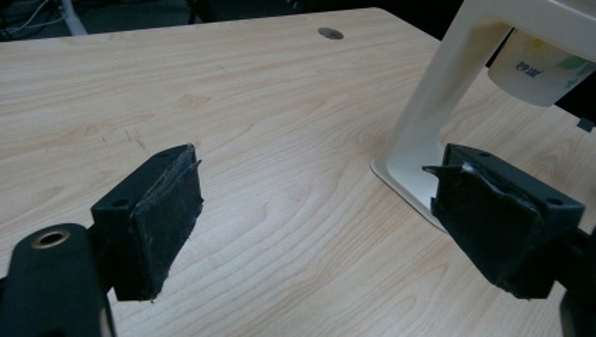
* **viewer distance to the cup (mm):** 208
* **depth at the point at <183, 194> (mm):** 91
